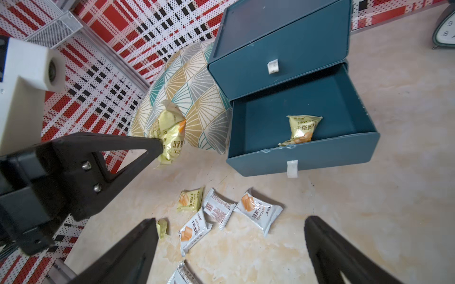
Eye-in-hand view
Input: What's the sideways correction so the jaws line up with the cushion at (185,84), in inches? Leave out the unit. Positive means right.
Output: -4.6
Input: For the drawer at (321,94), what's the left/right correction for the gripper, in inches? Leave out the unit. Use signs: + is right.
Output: 6.6
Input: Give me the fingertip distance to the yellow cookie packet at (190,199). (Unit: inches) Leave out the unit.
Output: 12.7
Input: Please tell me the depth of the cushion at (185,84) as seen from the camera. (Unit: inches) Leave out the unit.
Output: 16.4
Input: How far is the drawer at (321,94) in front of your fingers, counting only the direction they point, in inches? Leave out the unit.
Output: 9.2
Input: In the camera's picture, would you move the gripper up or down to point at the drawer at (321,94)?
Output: up
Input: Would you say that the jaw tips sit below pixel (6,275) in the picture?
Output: no
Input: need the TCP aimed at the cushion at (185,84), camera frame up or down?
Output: up
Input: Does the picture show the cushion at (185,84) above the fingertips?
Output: yes
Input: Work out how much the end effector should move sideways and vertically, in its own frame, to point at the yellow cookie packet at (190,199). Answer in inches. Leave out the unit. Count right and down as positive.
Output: (-3.8, 8.3)
